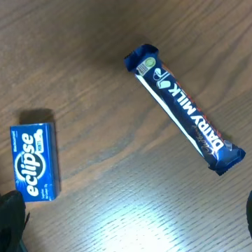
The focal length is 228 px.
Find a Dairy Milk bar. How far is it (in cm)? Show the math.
Pixel: (186, 109)
Edges: (134, 50), (232, 166)
Size in pixels = sqrt((232 - 134)^2 + (166 - 50)^2) = 152 px
Real size: about 14.6 cm
Depth = focal length * real size / size in pixels = 228 * 14.6 / 152 = 21.9 cm
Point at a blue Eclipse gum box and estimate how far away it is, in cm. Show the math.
Pixel: (36, 162)
Edges: (32, 123), (38, 201)
Size in pixels = sqrt((38 - 32)^2 + (201 - 123)^2) = 78 px
Real size: about 7.7 cm
Depth = focal length * real size / size in pixels = 228 * 7.7 / 78 = 22.5 cm
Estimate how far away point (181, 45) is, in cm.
23.8
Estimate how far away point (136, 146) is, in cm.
24.1
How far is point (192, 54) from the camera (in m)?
0.24
